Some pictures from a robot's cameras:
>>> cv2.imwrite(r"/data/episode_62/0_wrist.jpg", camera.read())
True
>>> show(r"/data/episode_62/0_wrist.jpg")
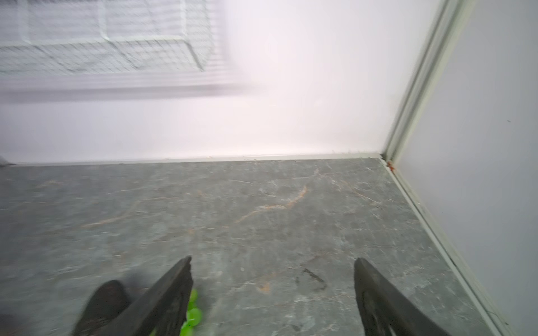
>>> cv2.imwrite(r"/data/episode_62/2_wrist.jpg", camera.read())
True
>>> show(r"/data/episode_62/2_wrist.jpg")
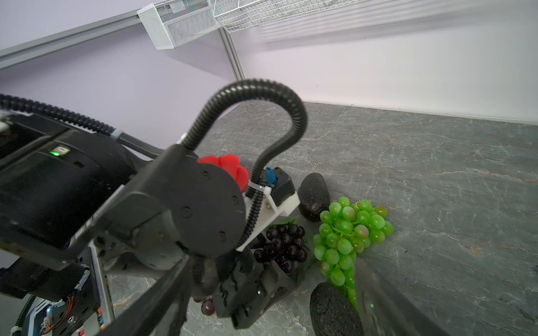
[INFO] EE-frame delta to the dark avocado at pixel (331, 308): Right by 6.7 centimetres, then down by 14.0 centimetres, then forward by 5.4 centimetres
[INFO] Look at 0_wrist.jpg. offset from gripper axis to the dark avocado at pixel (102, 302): Left by 22.4 centimetres, then down by 18.3 centimetres
